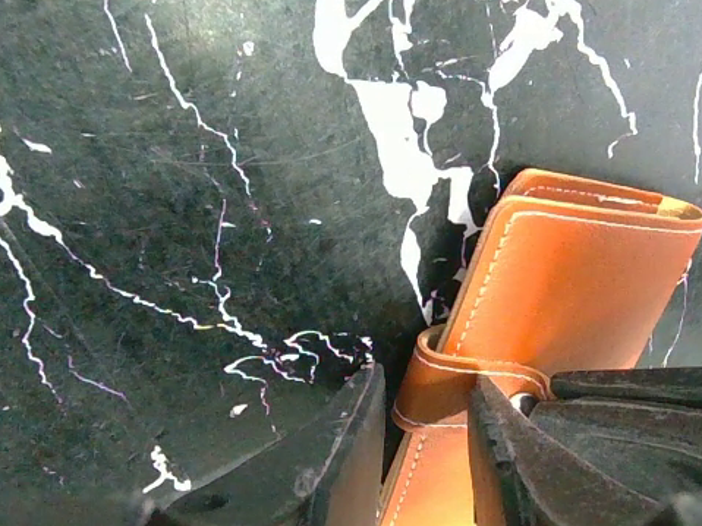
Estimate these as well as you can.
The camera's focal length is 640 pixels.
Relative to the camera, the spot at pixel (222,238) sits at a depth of 0.12 metres.
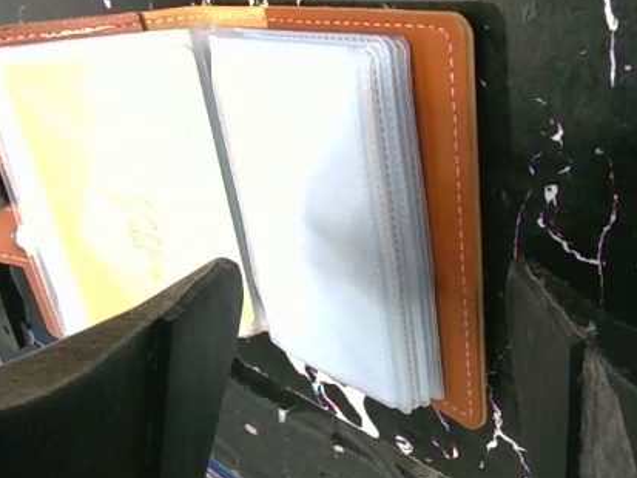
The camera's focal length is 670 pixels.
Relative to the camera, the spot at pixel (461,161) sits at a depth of 0.14 metres.
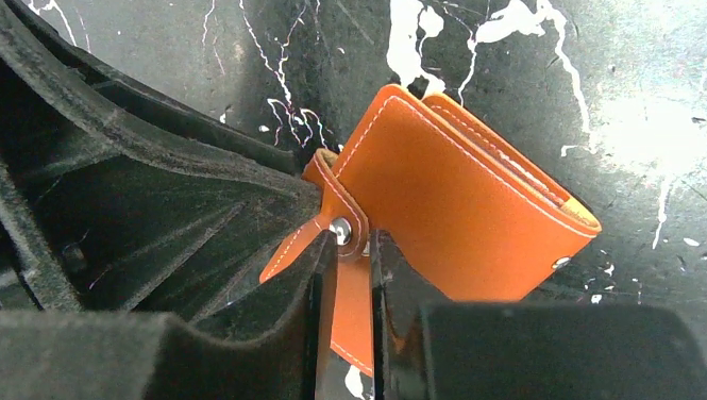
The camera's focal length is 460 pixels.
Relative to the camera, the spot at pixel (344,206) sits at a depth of 0.15 metres.
